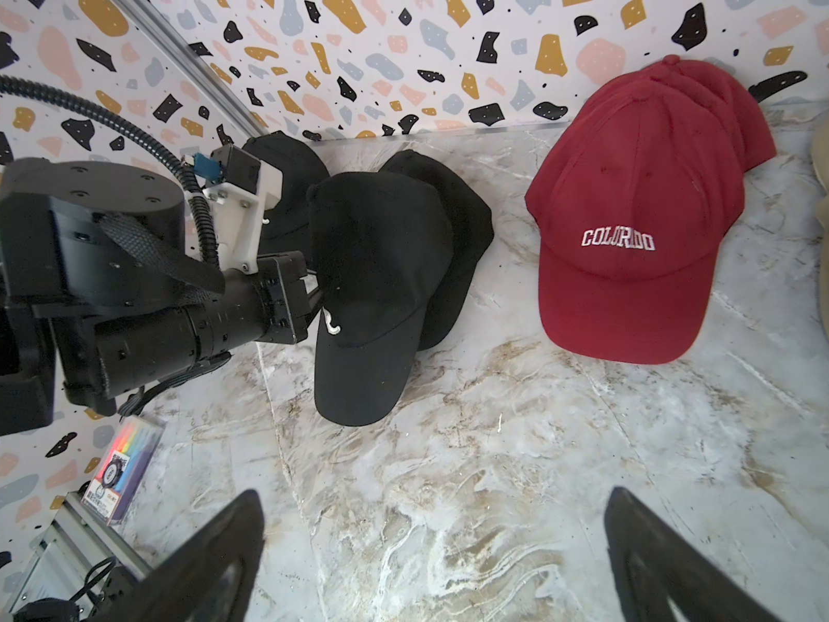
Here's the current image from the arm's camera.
> Before grasping the red cap at pixel column 634, row 197, what lateral and vertical alignment move is needed?
right 7.1 inches, up 1.2 inches
> How far left or right should I steer the arm to line up with the black cap at pixel column 382, row 234?
left 2.2 inches
> How much more must the gripper move forward for its fingers to be level with the red cap at pixel column 634, row 197?
approximately 10.5 inches
> How far forward must the end effector still travel before its fingertips come level with the black cap at pixel column 382, row 234?
approximately 10.9 inches
